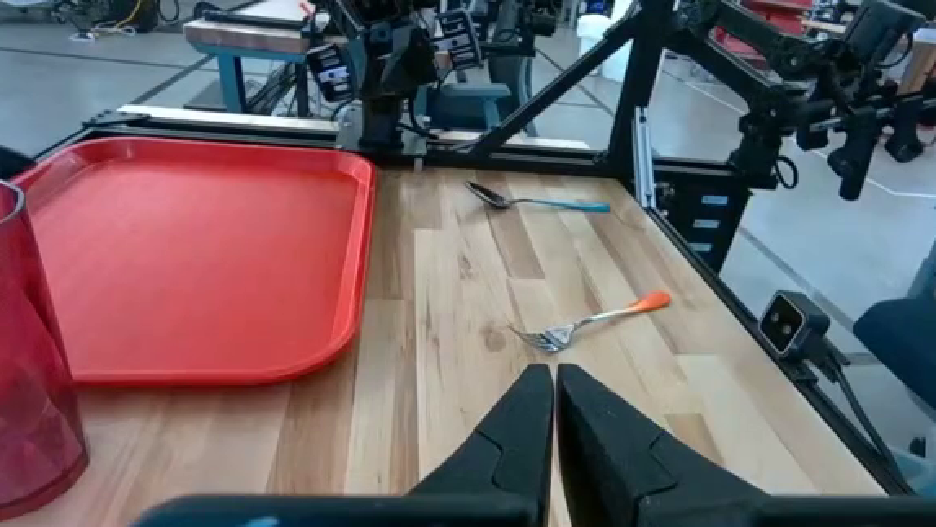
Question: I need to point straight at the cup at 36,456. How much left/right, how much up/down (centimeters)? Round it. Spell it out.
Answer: left by twenty-five centimetres, down by eleven centimetres

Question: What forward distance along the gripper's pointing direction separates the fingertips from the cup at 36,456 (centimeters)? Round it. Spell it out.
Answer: thirteen centimetres

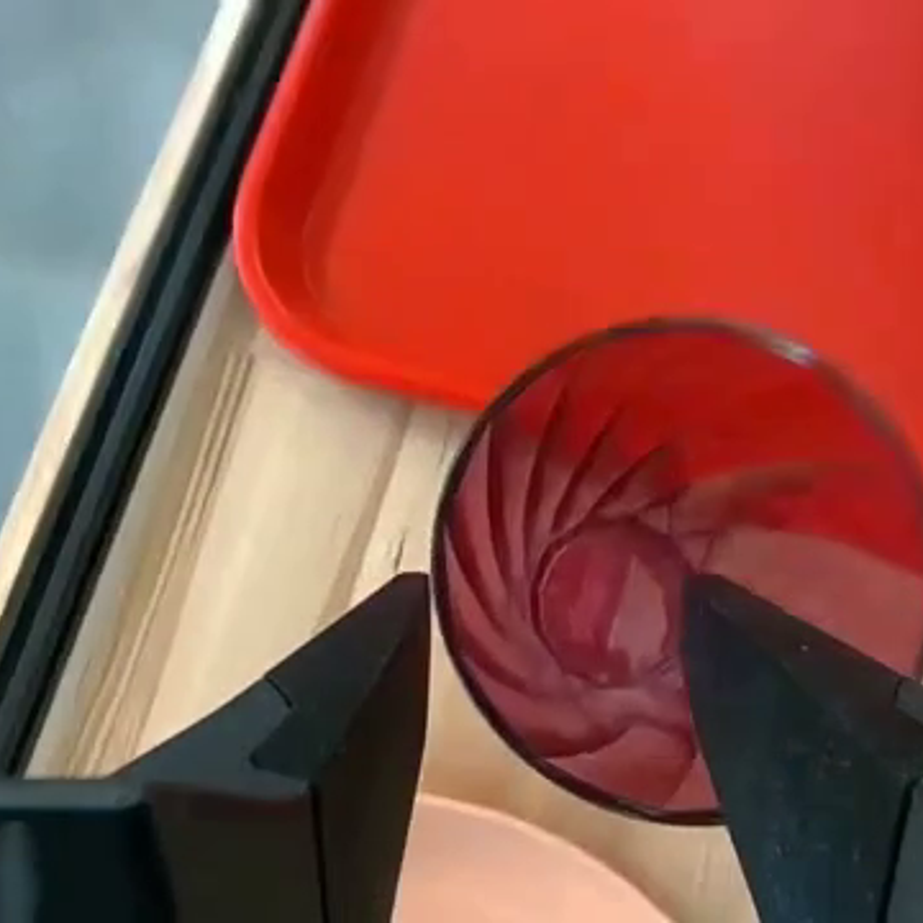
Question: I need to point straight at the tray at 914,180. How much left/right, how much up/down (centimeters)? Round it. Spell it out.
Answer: right by sixteen centimetres, up by five centimetres

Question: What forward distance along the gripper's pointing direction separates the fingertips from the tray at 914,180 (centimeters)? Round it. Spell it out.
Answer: twenty-five centimetres

